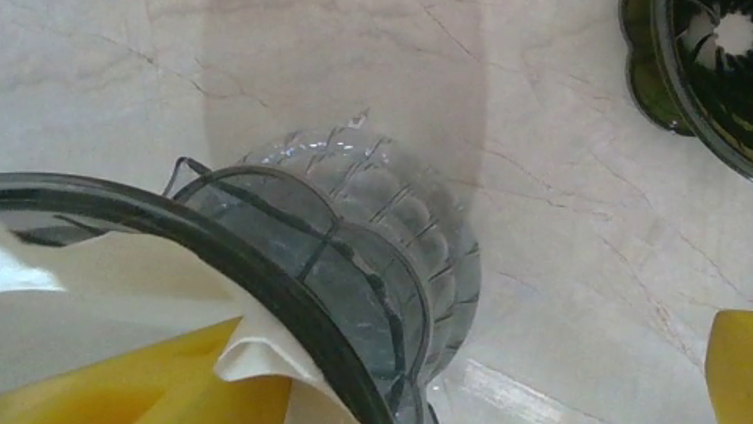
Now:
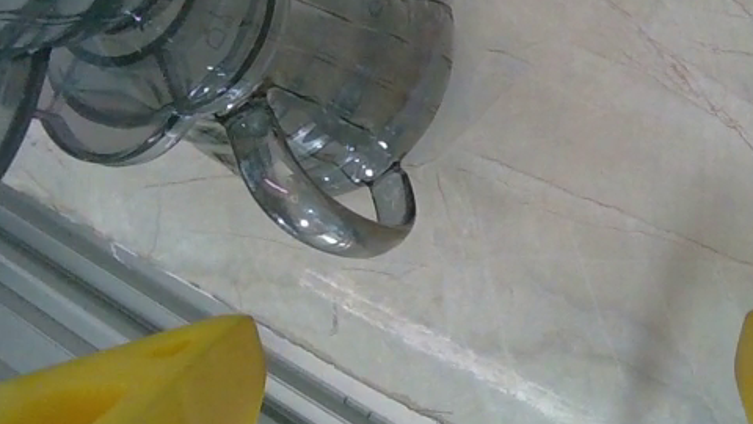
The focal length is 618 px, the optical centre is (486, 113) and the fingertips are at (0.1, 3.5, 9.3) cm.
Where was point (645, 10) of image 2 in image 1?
[640, 259]
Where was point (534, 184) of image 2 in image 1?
[531, 394]
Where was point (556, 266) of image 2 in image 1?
out of view
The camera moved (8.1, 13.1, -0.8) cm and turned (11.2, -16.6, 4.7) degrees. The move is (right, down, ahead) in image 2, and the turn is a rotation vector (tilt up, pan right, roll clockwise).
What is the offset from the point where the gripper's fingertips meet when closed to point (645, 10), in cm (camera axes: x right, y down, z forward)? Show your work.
In image 1: (640, 259)
Lens distortion: small
With the camera's turn undone = (640, 259) rotated by (-11.2, 16.6, -4.7) degrees = (893, 401)
Disparity in y = 401 - 10 = 391 px
Pixels from centre = 401 - 113 = 288 px
Depth = (focal length · move down - pixels from centre · move ahead) / disparity = (618 · 13.1 - 288 · (-0.8)) / 391 = (8095.8 - (-230.4)) / 391 = 8326.2 / 391 = 21.3 cm
Right of the camera = (x - centre x) · depth / focal length = (645 - 486) · 21.3 / 618 = 5.5 cm
Down from the camera = (y - centre y) · depth / focal length = (10 - 113) · 21.3 / 618 = -3.6 cm
From the fingertips = (right, down, depth) - fingertips = (5.5, -3.6, 21.3) - (0.1, 3.5, 9.3) = (5.4, -7.1, 12.0) cm
Would closing now pinch that exact spot? no
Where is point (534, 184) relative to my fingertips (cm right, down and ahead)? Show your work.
In image 1: (531, 394)
Lens distortion: small
With the camera's turn undone = (531, 394) rotated by (-11.2, 16.6, -4.7) degrees = (773, 573)
Disparity in y = 573 - 184 = 389 px
Pixels from centre = 573 - 113 = 460 px
Depth = (focal length · move down - pixels from centre · move ahead) / disparity = (618 · 13.1 - 460 · (-0.8)) / 389 = (8095.8 - (-368)) / 389 = 8463.8 / 389 = 21.8 cm
Right of the camera = (x - centre x) · depth / focal length = (534 - 486) · 21.8 / 618 = 1.7 cm
Down from the camera = (y - centre y) · depth / focal length = (184 - 113) · 21.8 / 618 = 2.5 cm
From the fingertips = (right, down, depth) - fingertips = (1.7, 2.5, 21.8) - (0.1, 3.5, 9.3) = (1.6, -1.0, 12.5) cm
Would closing now pinch that exact spot? no
